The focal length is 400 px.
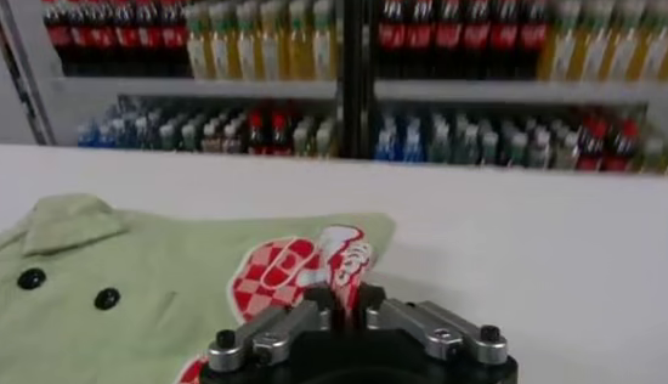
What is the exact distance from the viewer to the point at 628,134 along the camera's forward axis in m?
1.082

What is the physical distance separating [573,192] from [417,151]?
78.4cm

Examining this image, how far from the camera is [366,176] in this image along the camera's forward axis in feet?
1.435

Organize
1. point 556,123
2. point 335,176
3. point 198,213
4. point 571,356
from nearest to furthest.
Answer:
point 571,356
point 198,213
point 335,176
point 556,123

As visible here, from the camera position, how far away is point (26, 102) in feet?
3.839

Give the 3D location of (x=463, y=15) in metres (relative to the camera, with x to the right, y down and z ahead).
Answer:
(0.329, -0.448, 1.035)

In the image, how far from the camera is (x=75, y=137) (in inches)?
51.95

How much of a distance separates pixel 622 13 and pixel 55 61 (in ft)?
5.171

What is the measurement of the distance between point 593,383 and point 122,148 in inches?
53.61

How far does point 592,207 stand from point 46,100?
151.6 cm

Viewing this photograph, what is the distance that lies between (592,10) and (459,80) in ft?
1.113

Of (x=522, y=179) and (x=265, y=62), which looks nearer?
(x=522, y=179)

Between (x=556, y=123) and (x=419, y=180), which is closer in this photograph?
(x=419, y=180)

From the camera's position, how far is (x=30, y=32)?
47.76 inches

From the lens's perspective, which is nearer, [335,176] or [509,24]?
[335,176]

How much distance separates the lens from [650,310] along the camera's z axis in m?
0.263

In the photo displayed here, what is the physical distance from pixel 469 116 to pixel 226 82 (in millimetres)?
762

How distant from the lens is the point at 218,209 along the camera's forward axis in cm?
38.6

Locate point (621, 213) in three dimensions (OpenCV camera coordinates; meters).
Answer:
(0.263, 0.020, 0.364)

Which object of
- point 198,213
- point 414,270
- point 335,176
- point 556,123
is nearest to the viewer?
point 414,270

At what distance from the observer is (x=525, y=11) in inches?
39.72

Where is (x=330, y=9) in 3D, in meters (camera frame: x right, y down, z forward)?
(-0.008, -0.483, 1.081)

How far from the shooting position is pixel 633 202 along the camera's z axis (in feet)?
1.244
